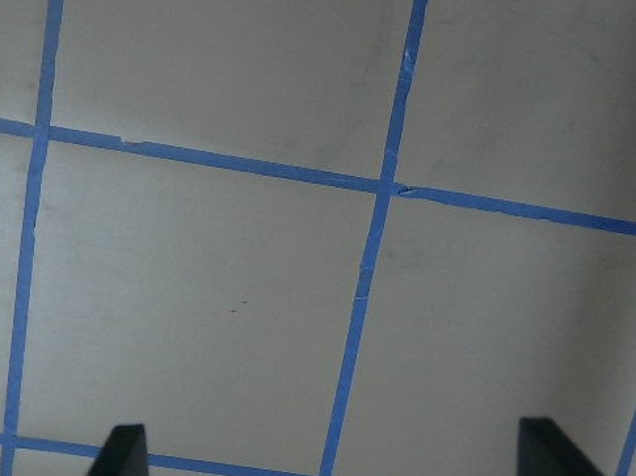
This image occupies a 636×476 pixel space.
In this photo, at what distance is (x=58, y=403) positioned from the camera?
1.514 feet

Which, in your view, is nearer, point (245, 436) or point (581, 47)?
point (581, 47)

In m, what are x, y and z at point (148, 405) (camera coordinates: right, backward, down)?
(-0.130, -0.469, 0.129)

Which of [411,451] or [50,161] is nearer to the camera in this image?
[50,161]

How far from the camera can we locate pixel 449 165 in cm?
45.0

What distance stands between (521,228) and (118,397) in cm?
33.1

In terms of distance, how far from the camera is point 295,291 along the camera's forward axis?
1.509 ft

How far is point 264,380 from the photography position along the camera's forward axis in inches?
18.62

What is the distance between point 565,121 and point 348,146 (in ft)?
0.524

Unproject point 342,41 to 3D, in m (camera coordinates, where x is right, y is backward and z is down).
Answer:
(0.017, -0.424, -0.138)

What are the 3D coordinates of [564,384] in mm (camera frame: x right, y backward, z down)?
(194, -497, 116)

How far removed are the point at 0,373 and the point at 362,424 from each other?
0.919 ft

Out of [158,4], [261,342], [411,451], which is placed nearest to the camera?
[158,4]

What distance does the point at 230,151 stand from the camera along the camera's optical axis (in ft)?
1.419

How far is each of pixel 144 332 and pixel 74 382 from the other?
68mm

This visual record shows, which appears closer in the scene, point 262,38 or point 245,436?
point 262,38

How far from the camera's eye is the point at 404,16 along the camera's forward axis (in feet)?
1.392

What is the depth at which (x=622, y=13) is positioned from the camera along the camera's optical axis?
0.439 meters

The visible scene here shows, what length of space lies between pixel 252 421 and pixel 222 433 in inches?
1.00

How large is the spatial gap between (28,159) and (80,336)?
136mm

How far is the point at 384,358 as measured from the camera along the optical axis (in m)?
0.478

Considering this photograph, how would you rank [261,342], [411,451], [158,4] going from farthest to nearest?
1. [411,451]
2. [261,342]
3. [158,4]

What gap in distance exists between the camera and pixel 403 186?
45.0 centimetres
